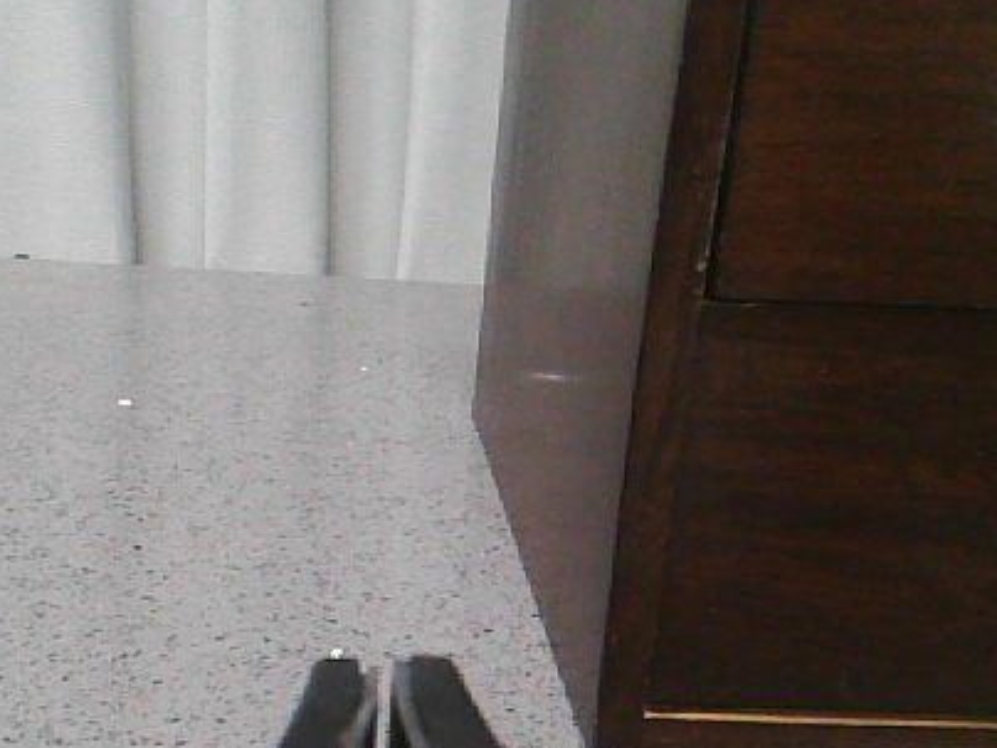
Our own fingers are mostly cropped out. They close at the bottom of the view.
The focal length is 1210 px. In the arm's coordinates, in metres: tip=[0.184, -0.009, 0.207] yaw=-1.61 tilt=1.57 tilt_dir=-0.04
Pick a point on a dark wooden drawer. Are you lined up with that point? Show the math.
Dark wooden drawer: pixel (931, 104)
Spot straight below the gripper: below the image
Offset right in the image ~ 0.111 m
Offset up in the image ~ 0.157 m
Image right, in the arm's axes = (cos(yaw), sin(yaw)) = (cos(-1.61), sin(-1.61)) = (-0.039, -0.999)
Image up, in the arm's axes = (-sin(yaw), cos(yaw)) = (0.999, -0.039)
Move = offset right * image right + offset up * image up = 0.111 * (-0.039, -0.999) + 0.157 * (0.999, -0.039) = (0.153, -0.117) m
New position = tip + move = (0.184, -0.009) + (0.153, -0.117) = (0.337, -0.126) m
Distance to move = sqrt(0.153**2 + (-0.117)**2) = 0.193 m
Lined up (within 0.02 m)? 0.193 >= 0.02, so no
